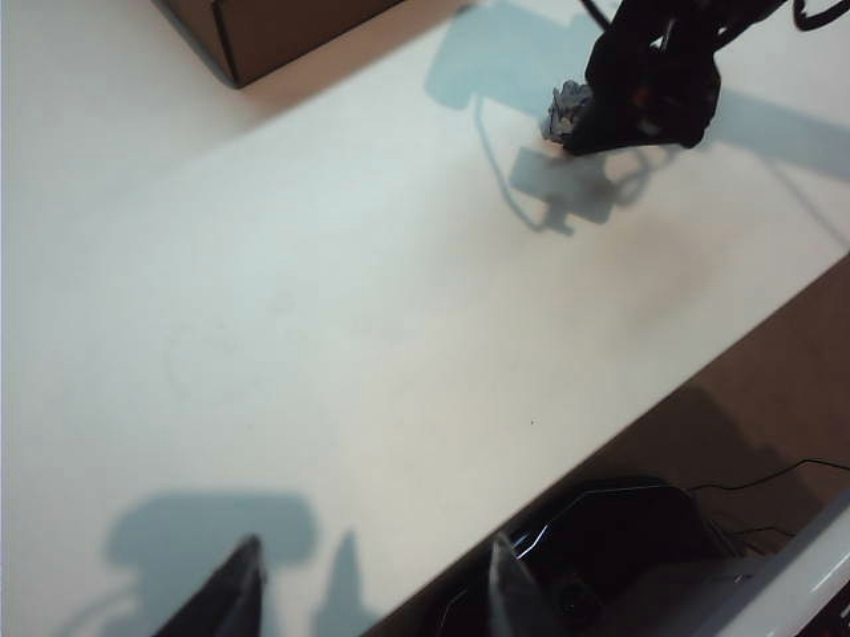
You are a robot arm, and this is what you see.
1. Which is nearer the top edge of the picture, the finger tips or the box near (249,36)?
the box near (249,36)
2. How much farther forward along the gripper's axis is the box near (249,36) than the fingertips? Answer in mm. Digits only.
301
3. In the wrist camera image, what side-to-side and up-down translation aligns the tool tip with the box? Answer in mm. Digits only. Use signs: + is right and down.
[-96, -54]
